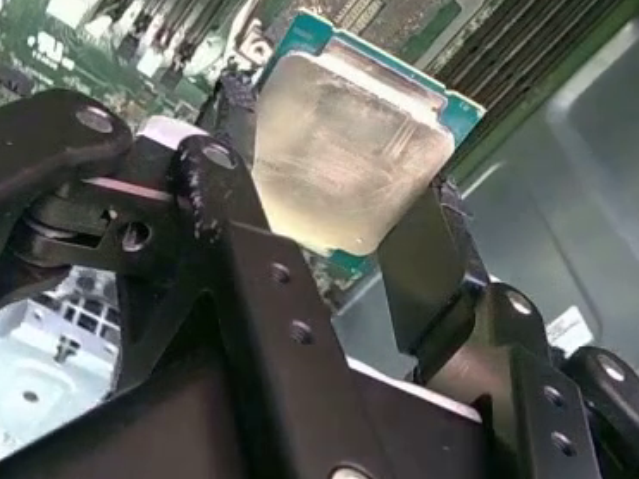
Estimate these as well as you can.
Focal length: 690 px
> Which is closest to the camera between the spot at x=562, y=474 and the spot at x=319, y=202?
the spot at x=562, y=474
> Does the spot at x=638, y=476 lie farther from the camera than the spot at x=336, y=273?
no
> Please compute the straight-line distance between the spot at x=638, y=476 and the spot at x=562, y=474.
approx. 2.8 cm
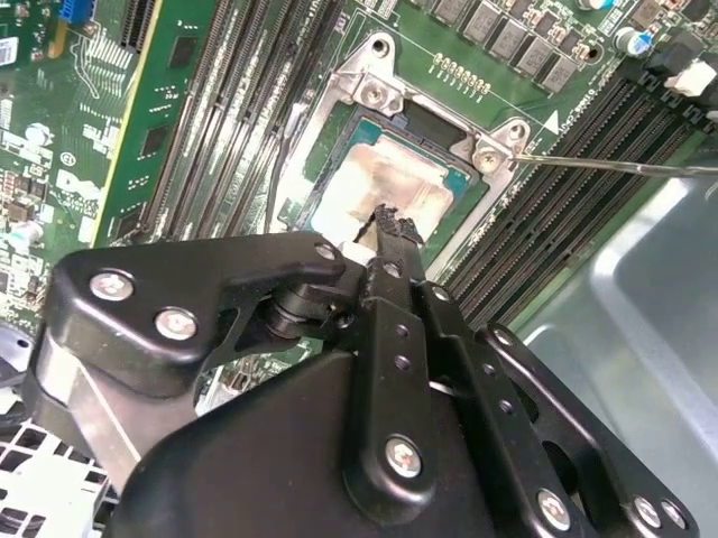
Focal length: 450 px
> Which is closest to the camera between the spot at x=318, y=456 and the spot at x=389, y=65?
the spot at x=318, y=456
> Does the spot at x=462, y=483 lie farther from the camera than the spot at x=595, y=370?
no
> Please compute the straight-line distance between the spot at x=540, y=463 and the spot at x=389, y=65.
approx. 12.2 cm
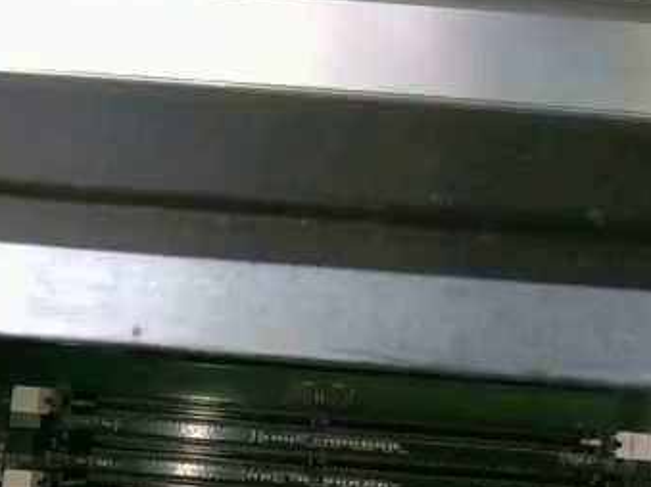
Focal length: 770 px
> Please compute the straight-line distance between the spot at x=408, y=449 and the spot at x=498, y=388.
approx. 2.8 cm
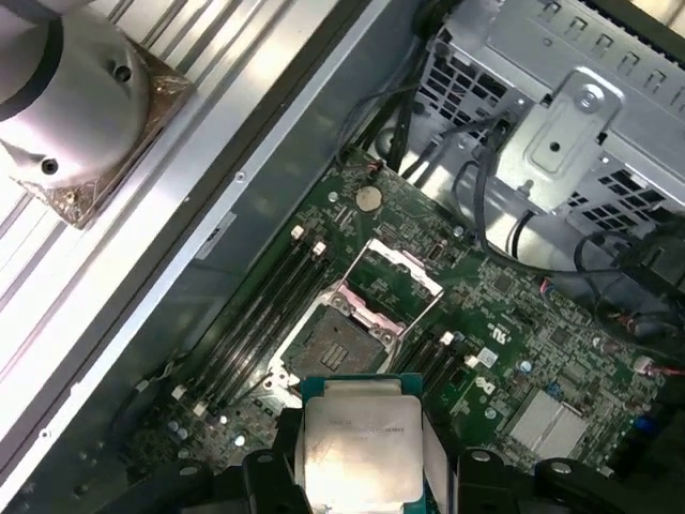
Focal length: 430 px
> Please compute the straight-line distance between the spot at x=80, y=398 and the spot at x=551, y=162.
approx. 27.4 cm
